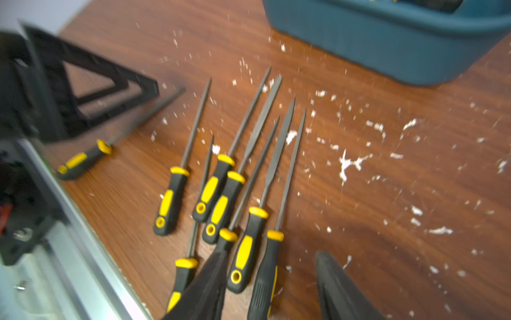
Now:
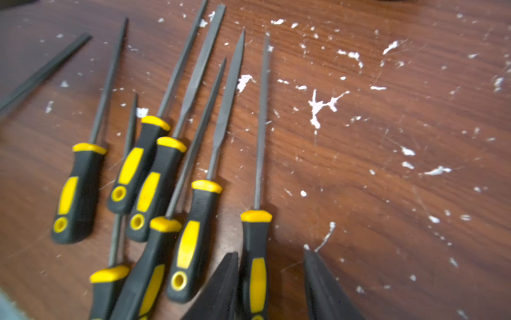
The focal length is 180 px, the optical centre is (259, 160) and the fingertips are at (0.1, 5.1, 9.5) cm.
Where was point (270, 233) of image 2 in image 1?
[300, 255]
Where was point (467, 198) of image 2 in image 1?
[464, 258]
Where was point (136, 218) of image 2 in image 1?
[210, 227]
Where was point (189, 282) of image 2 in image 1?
[243, 279]
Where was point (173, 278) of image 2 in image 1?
[232, 274]
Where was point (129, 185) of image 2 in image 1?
[207, 203]
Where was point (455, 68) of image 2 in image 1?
[464, 148]
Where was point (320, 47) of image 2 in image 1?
[352, 117]
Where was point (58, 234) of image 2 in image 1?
[158, 228]
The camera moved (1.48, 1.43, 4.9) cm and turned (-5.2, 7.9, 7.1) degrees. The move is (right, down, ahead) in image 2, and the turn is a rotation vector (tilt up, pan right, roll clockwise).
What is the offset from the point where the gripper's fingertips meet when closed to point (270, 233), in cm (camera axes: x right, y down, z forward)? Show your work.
Match in image 1: (300, 255)
Lens distortion: small
Without the rotation = (300, 255) rotated by (5.2, -7.9, -7.1) degrees = (283, 229)
Parallax in x = 283 - 270 = 13 px
Pixels from centre = 283 - 259 = 24 px
Depth = (focal length * move right - pixels from centre * move ahead) / parallax = (180 * 1.48 - 24 * 4.9) / 13 = (266.4 - 117.6) / 13 = 148.8 / 13 = 11.4 cm
Right of the camera: about 0.7 cm
Down from the camera: about 4.3 cm
Offset = (right, down, depth) - fingertips = (0.7, 4.3, 11.4) - (0.1, 5.1, 9.5) = (0.6, -0.8, 1.9) cm
If I closed now, would that point be between the fingertips? no
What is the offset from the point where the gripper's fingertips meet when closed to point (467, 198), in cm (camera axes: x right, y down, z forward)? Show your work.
Match in image 1: (464, 258)
Lens distortion: small
Without the rotation = (464, 258) rotated by (5.2, -7.9, -7.1) degrees = (416, 207)
Parallax in x = 416 - 467 = -51 px
Pixels from centre = 416 - 259 = 157 px
Depth = (focal length * move right - pixels from centre * move ahead) / parallax = (180 * 1.48 - 157 * 4.9) / (-51) = (266.4 - 769.3) / (-51) = -502.9 / (-51) = 9.9 cm
Right of the camera = (x - centre x) * depth / focal length = (467 - 259) * 9.9 / 180 = 11.4 cm
Down from the camera = (y - centre y) * depth / focal length = (198 - 160) * 9.9 / 180 = 2.1 cm
Offset = (right, down, depth) - fingertips = (11.4, 2.1, 9.9) - (0.1, 5.1, 9.5) = (11.3, -3.0, 0.4) cm
If I closed now, would that point be between the fingertips? no
